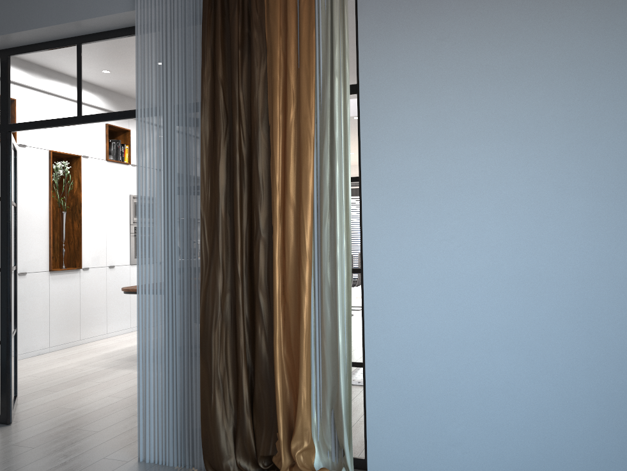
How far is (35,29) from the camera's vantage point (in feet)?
12.2

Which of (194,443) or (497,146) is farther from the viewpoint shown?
(194,443)

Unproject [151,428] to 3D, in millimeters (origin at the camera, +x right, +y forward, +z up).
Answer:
(-945, 3333, -1121)

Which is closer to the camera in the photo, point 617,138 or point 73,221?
point 617,138

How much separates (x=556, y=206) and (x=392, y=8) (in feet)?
4.23

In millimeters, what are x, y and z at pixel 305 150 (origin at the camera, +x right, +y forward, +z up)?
(-43, 2932, 440)

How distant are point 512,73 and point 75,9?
2.73 metres

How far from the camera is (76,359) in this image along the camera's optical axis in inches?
248

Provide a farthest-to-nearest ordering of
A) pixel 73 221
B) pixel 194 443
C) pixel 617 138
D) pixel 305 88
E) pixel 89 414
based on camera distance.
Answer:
pixel 73 221
pixel 89 414
pixel 194 443
pixel 305 88
pixel 617 138

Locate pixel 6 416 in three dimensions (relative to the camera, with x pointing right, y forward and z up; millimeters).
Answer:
(-2188, 4076, -1284)

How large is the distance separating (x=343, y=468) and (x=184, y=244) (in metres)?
1.48

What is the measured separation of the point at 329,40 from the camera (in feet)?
9.62

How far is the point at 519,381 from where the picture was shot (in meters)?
2.69

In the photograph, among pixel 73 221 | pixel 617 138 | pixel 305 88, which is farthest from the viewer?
pixel 73 221

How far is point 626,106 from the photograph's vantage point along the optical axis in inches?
99.3

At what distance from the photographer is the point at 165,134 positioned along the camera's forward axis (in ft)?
10.8

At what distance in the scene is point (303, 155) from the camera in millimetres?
2934

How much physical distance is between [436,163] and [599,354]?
115cm

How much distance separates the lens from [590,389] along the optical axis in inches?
102

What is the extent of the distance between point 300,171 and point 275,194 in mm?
175

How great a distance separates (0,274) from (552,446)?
3.72m

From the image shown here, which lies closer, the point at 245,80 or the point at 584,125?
the point at 584,125

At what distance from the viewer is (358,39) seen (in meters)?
2.95
